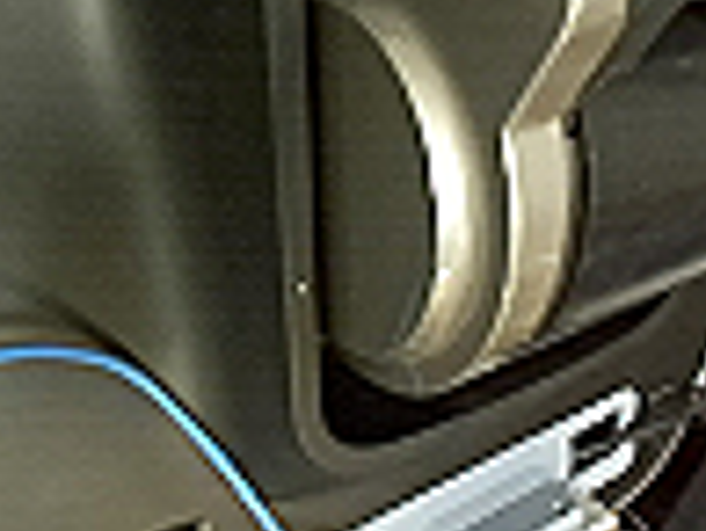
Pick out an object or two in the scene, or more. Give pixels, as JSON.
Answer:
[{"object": "blue cable", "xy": [112, 367]}]

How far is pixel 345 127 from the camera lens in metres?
0.165

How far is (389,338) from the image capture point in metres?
0.175

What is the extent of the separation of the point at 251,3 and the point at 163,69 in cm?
3.4

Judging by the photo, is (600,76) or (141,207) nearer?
(600,76)

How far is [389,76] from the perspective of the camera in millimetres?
148

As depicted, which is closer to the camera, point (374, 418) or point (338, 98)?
point (338, 98)

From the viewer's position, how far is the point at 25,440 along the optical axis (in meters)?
0.183

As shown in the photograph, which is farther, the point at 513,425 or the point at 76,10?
the point at 513,425

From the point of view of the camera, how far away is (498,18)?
0.133 meters

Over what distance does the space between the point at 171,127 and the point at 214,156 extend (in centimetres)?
1.5

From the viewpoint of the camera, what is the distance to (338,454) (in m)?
0.220

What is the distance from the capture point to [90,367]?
0.191 meters

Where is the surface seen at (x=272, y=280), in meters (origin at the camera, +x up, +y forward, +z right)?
(-0.004, 0.186, -0.023)

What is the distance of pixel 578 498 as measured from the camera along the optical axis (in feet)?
1.049

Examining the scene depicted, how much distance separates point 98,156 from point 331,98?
6.8 cm

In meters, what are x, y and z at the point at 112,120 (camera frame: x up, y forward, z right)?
(0.041, 0.180, -0.067)

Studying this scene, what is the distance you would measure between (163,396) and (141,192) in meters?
0.063
